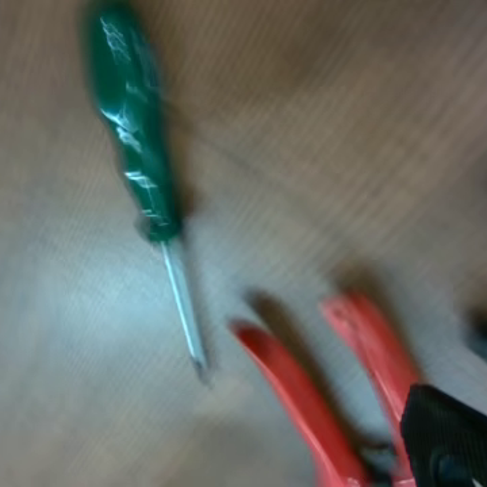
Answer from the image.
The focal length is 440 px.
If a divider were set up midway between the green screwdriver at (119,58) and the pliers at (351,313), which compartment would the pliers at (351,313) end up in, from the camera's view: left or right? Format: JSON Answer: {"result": "right"}
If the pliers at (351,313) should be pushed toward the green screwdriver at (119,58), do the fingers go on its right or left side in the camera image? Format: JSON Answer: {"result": "right"}
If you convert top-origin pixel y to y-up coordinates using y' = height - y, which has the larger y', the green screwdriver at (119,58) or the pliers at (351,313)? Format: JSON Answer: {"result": "the green screwdriver"}
